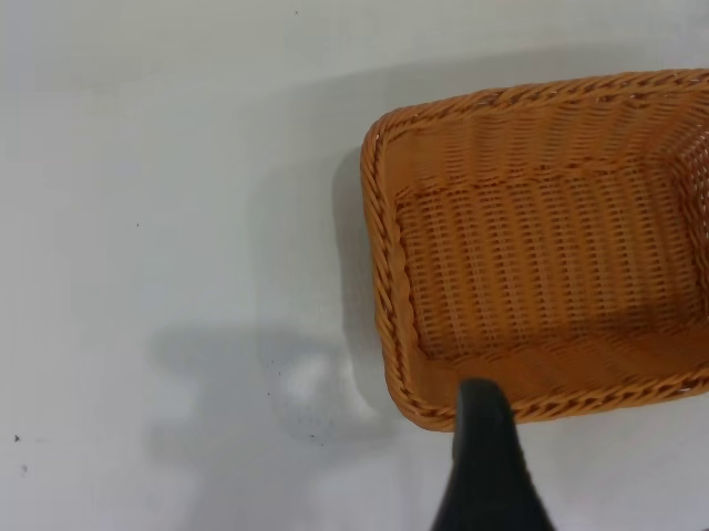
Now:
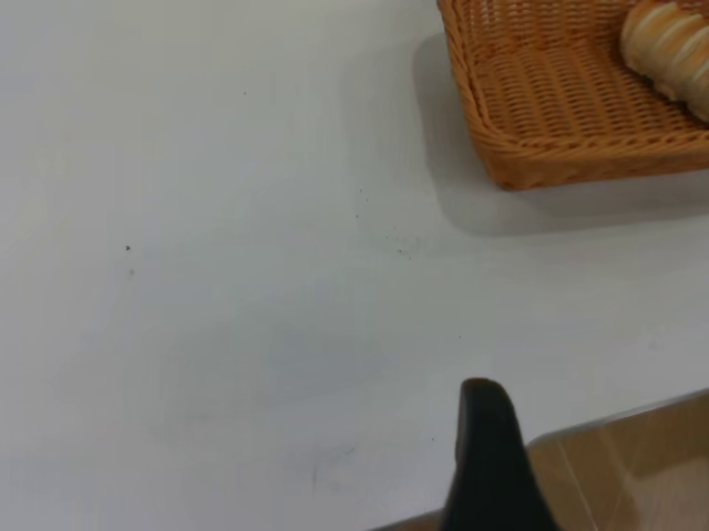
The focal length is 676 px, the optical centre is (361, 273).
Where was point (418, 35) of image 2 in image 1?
[342, 149]
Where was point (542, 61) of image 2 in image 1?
[474, 205]
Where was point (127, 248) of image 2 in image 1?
[17, 438]
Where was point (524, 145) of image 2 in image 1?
[443, 413]
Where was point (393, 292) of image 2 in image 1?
[303, 486]
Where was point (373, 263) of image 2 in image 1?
[284, 452]
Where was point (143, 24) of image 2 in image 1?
[7, 116]
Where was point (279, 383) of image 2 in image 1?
out of view
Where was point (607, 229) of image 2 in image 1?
hidden
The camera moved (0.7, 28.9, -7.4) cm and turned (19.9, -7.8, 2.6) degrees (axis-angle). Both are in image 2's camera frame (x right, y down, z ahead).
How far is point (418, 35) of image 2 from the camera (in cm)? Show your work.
In image 1: (342, 149)
Lens distortion: small
With the camera's turn undone = (342, 149) rotated by (-19.9, 7.8, -2.6) degrees = (435, 385)
Disparity in y = 385 - 35 = 350 px
Pixels from centre = 385 - 273 = 112 px
Depth = (focal length * move down - pixels from centre * move ahead) / disparity = (676 * 28.9 - 112 * (-7.4)) / 350 = (19536.4 - (-828.8)) / 350 = 20365.2 / 350 = 58.2 cm
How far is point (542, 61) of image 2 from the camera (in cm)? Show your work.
In image 1: (474, 205)
Lens distortion: small
With the camera's turn undone = (474, 205) rotated by (-19.9, 7.8, -2.6) degrees = (579, 438)
Disparity in y = 438 - 61 = 377 px
Pixels from centre = 438 - 273 = 165 px
Depth = (focal length * move down - pixels from centre * move ahead) / disparity = (676 * 28.9 - 165 * (-7.4)) / 377 = (19536.4 - (-1221)) / 377 = 20757.4 / 377 = 55.1 cm
